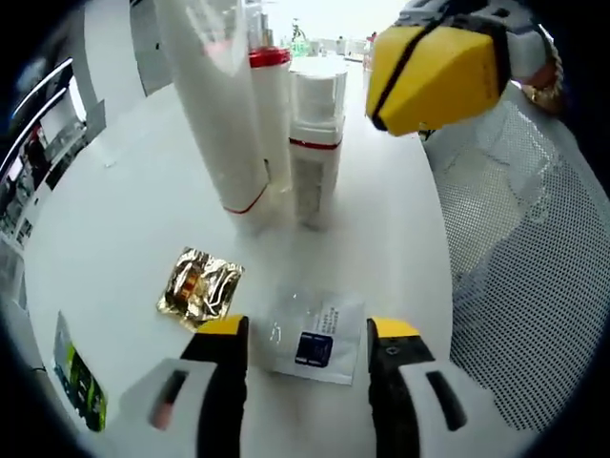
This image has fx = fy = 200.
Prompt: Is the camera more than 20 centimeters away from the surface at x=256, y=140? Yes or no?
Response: No.

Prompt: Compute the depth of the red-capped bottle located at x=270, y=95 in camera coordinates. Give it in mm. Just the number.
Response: 109

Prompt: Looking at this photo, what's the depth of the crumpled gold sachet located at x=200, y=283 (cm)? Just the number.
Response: 13.8

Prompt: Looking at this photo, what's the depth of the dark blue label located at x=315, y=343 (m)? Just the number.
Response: 0.120

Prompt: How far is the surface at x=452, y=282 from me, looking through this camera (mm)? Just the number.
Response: 148

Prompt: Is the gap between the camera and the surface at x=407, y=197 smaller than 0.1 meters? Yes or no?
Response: No.

